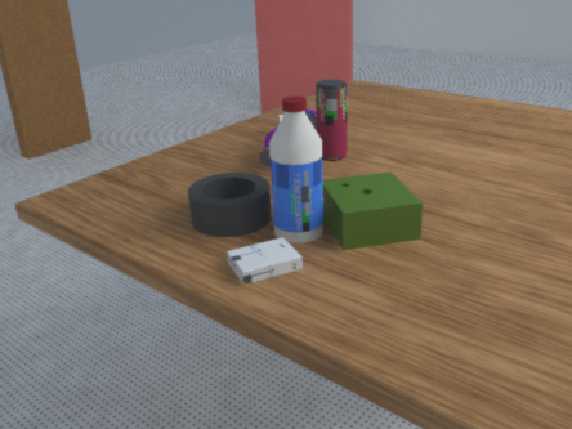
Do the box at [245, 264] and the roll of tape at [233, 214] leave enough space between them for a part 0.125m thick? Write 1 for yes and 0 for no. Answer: 0
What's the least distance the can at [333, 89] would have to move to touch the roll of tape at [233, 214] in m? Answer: 0.202
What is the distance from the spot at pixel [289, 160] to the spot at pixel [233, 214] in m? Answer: 0.114
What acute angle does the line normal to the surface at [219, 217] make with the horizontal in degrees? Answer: 0
